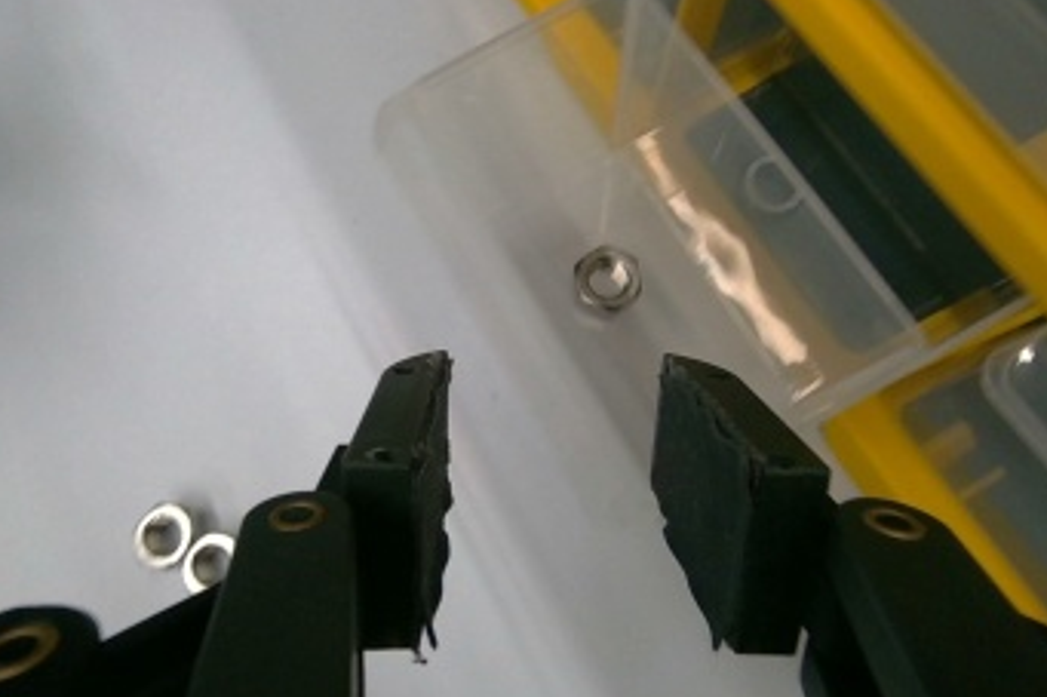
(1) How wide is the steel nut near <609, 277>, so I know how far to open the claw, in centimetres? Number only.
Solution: 2.4
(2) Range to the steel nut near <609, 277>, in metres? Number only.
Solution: 0.255
